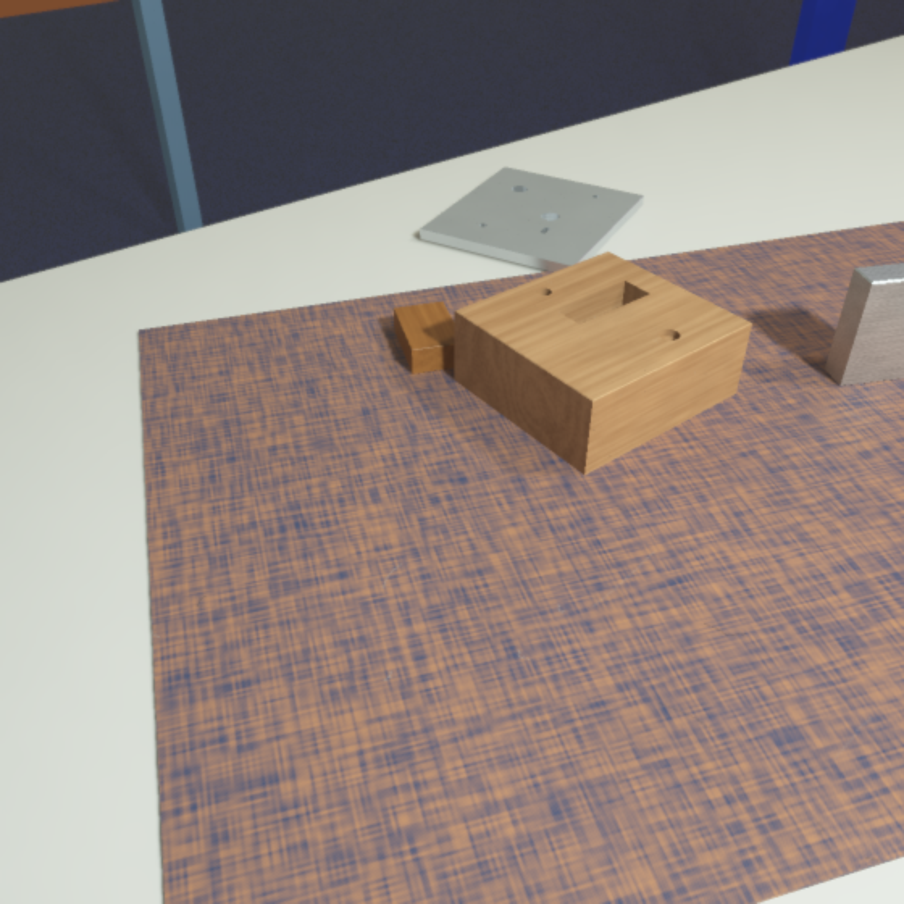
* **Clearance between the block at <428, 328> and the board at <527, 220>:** 9.5 cm
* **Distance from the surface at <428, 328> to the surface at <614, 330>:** 11.2 cm
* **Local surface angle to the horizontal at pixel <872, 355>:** 90 degrees
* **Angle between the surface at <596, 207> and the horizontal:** 0 degrees
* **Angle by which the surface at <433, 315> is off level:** 0 degrees
